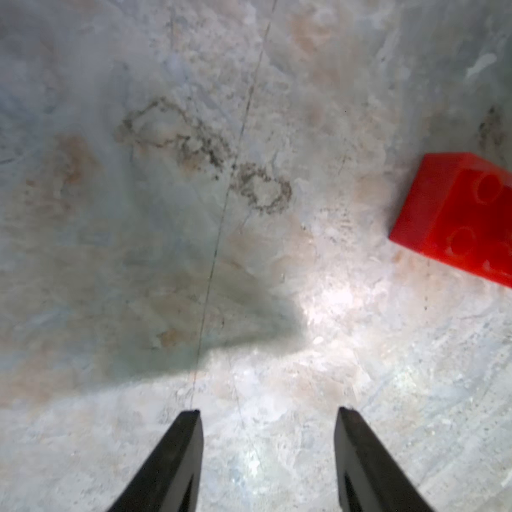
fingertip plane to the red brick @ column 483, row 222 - 0.026 m
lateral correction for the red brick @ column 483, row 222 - right
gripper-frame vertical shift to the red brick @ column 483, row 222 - 0.056 m up
